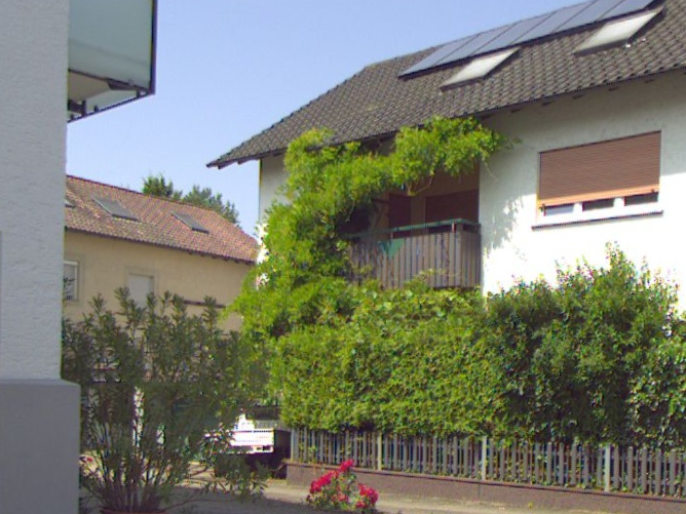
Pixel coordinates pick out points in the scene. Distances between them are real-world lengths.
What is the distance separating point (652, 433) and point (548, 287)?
8.46 ft

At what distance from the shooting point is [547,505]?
14.2 meters

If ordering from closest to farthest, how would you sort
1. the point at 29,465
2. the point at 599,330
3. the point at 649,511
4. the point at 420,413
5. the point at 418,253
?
the point at 29,465 → the point at 649,511 → the point at 599,330 → the point at 420,413 → the point at 418,253

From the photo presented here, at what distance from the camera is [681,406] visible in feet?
45.2

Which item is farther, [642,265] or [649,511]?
[642,265]

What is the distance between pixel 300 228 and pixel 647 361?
9.44m

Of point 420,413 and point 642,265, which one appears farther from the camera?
point 420,413

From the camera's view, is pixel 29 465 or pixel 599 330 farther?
pixel 599 330

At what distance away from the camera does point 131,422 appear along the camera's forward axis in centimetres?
857

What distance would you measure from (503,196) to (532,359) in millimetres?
5251

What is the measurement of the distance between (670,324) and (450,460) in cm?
407

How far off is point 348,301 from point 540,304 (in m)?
6.80

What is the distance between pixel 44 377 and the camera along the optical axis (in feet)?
23.6

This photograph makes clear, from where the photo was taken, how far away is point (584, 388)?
14.8 metres

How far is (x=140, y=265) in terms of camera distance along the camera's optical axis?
3623 cm

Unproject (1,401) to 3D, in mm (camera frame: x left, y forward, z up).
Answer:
(2394, 6980, -973)

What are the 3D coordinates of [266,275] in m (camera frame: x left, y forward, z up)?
(1.66, 22.00, -0.41)

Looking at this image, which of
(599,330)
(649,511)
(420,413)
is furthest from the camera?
(420,413)

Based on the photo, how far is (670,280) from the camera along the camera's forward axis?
48.6 ft

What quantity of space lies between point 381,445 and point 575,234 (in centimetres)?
503

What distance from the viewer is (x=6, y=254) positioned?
7212 millimetres

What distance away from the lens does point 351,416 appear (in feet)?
58.0

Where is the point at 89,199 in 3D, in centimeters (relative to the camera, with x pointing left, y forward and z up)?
(917, 3710, 196)
